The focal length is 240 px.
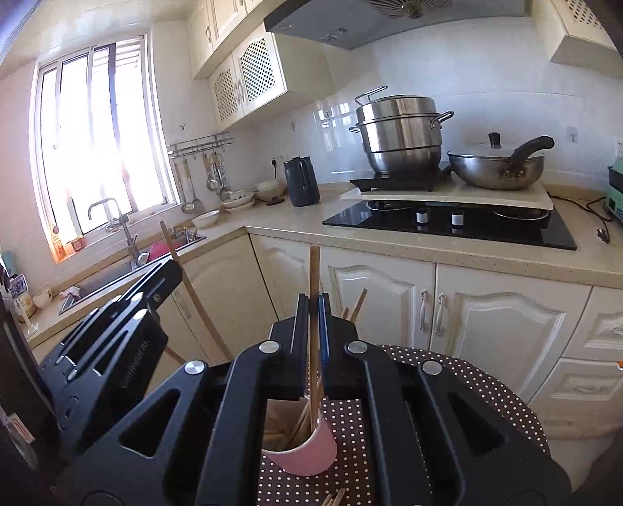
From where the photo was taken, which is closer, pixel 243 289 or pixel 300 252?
pixel 300 252

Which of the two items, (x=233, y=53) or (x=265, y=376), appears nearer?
(x=265, y=376)

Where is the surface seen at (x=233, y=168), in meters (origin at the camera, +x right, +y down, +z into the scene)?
(-0.549, -0.487, 1.540)

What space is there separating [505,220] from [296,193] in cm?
88.2

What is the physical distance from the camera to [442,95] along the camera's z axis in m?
0.751

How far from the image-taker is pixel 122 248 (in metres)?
1.073

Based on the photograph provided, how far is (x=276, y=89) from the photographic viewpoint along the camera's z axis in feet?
3.073

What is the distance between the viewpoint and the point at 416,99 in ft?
1.897

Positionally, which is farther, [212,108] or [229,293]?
[212,108]

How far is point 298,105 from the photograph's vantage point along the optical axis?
1218 millimetres

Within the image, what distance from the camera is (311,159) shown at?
1.424m

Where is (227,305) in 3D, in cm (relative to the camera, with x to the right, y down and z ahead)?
(-39.1, 29.8, 101.6)

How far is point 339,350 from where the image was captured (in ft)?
0.258

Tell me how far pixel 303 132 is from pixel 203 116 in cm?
69.0

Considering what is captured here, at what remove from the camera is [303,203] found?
112.8 centimetres

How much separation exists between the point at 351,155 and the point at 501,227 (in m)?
0.905

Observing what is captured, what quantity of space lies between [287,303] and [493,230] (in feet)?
2.979

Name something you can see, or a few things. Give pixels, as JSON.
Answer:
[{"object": "pink cup", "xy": [302, 448]}]
